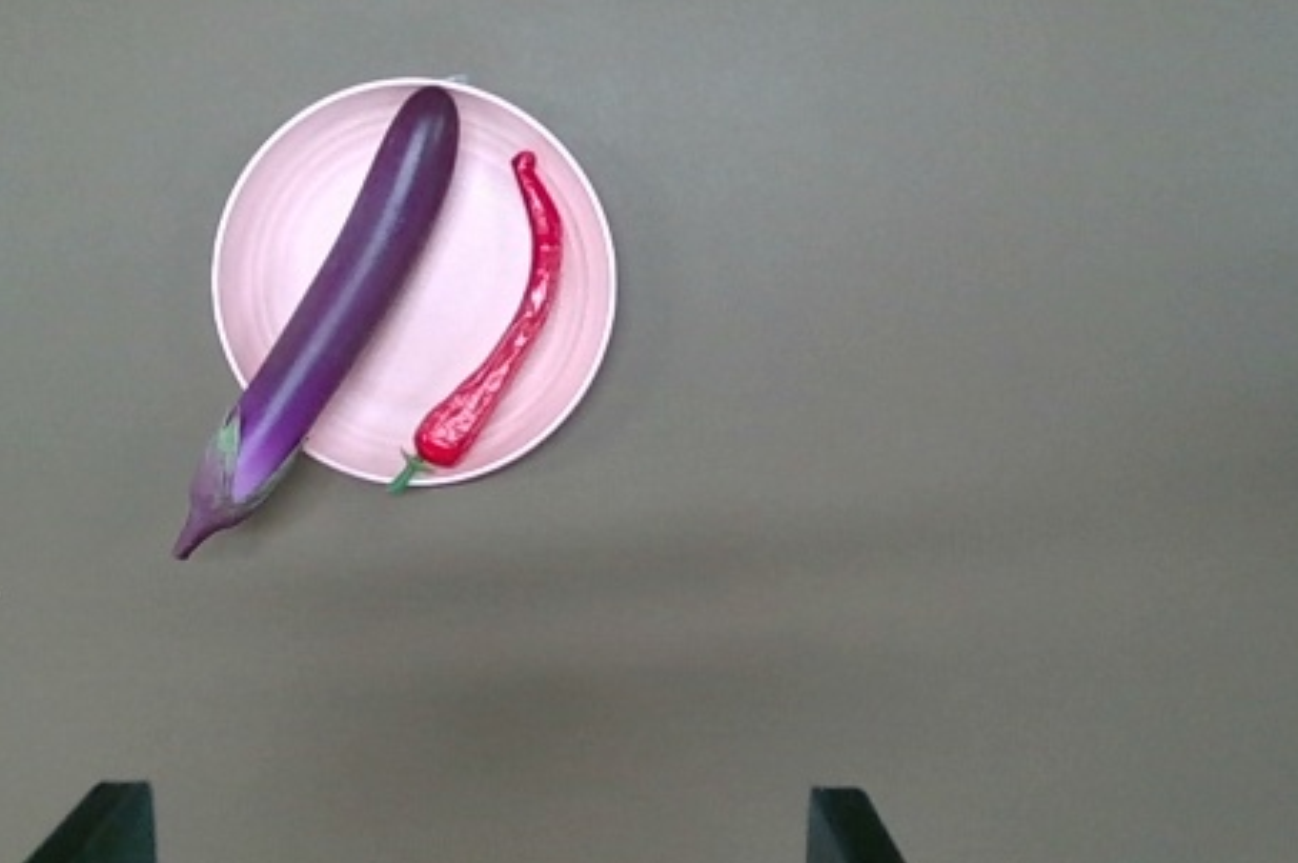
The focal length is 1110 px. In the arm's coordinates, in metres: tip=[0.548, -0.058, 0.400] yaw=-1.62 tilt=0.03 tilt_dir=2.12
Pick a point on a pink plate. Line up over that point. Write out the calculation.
Pink plate: at (295, 192)
Spot straight below the gripper: (558, 428)
Gap right in the picture: about -0.127 m
Gap up in the picture: about 0.122 m
Picture right, in the arm's axes = (cos(yaw), sin(yaw)) = (cos(-1.62), sin(-1.62)) = (-0.049, -0.999)
Picture up, in the arm's axes = (-sin(yaw), cos(yaw)) = (0.999, -0.049)
Move = gap right * picture right + gap up * picture up = -0.127 * (-0.049, -0.999) + 0.122 * (0.999, -0.049) = (0.128, 0.121) m
Goal = tip + move = (0.548, -0.058) + (0.128, 0.121) = (0.676, 0.063) m
Length of the move = sqrt(0.128^2 + 0.121^2) = 0.176 m
Lined up to begin with (within 0.02 m)? 0.176 >= 0.02, so no
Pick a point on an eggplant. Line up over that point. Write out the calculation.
Eggplant: at (255, 444)
Spot straight below the gripper: (558, 428)
Gap right in the picture: about -0.139 m
Gap up in the picture: about 0.003 m
Picture right, in the arm's axes = (cos(yaw), sin(yaw)) = (cos(-1.62), sin(-1.62)) = (-0.049, -0.999)
Picture up, in the arm's axes = (-sin(yaw), cos(yaw)) = (0.999, -0.049)
Move = gap right * picture right + gap up * picture up = -0.139 * (-0.049, -0.999) + 0.003 * (0.999, -0.049) = (0.010, 0.139) m
Goal = tip + move = (0.548, -0.058) + (0.010, 0.139) = (0.558, 0.081) m
Length of the move = sqrt(0.010^2 + 0.139^2) = 0.139 m
Lined up to begin with (within 0.02 m)? 0.139 >= 0.02, so no
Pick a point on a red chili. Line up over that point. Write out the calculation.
Red chili: at (447, 430)
Spot straight below the gripper: (558, 428)
Gap right in the picture: about -0.053 m
Gap up in the picture: about 0.003 m
Picture right, in the arm's axes = (cos(yaw), sin(yaw)) = (cos(-1.62), sin(-1.62)) = (-0.049, -0.999)
Picture up, in the arm's axes = (-sin(yaw), cos(yaw)) = (0.999, -0.049)
Move = gap right * picture right + gap up * picture up = -0.053 * (-0.049, -0.999) + 0.003 * (0.999, -0.049) = (0.006, 0.053) m
Goal = tip + move = (0.548, -0.058) + (0.006, 0.053) = (0.554, -0.005) m
Length of the move = sqrt(0.006^2 + 0.053^2) = 0.053 m
Lined up to begin with (within 0.02 m)? 0.053 >= 0.02, so no
